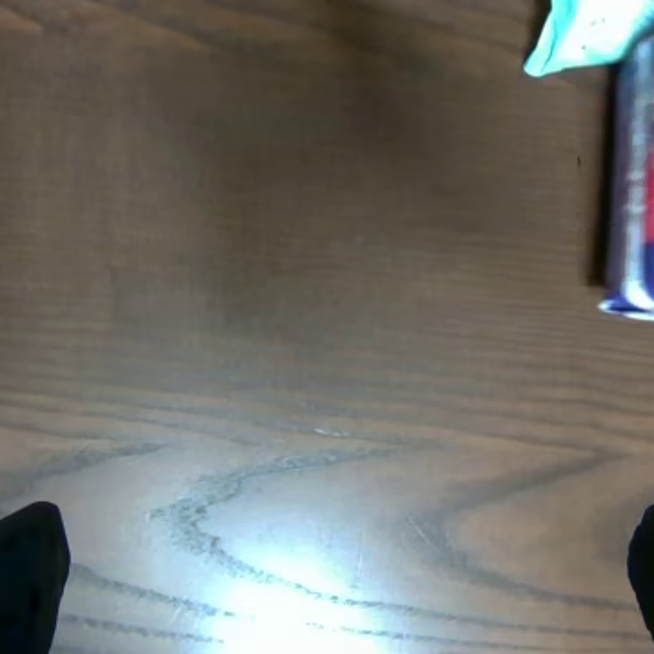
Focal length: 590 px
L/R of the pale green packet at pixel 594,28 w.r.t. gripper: Right.
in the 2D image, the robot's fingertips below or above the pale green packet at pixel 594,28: Below.
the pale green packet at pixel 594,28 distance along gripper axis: 25 cm.
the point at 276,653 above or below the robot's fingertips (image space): Below.
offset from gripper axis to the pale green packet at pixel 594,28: Right: 12 cm; up: 8 cm.
